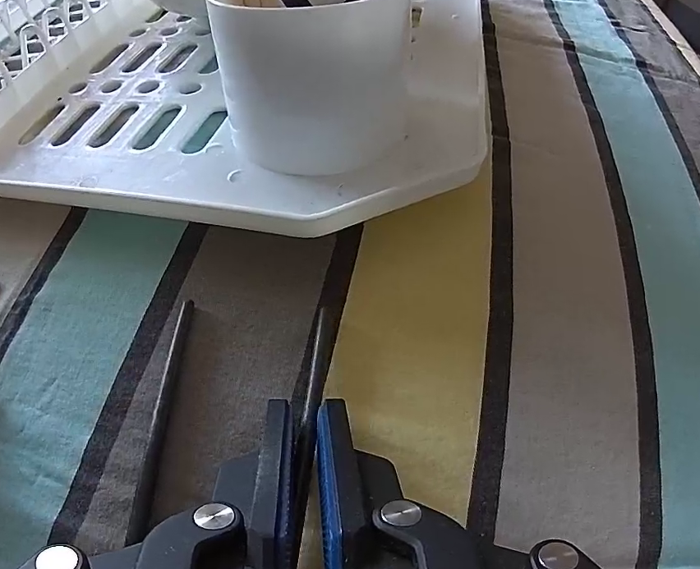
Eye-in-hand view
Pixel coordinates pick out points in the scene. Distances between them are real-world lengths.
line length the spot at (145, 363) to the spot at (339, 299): 62 millimeters
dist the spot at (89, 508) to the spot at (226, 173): 118 millimeters
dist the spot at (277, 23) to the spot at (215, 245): 76 millimeters
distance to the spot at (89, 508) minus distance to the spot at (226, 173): -58 millimeters
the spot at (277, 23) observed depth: 126 millimeters
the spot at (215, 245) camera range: 166 millimeters
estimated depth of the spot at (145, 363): 139 millimeters
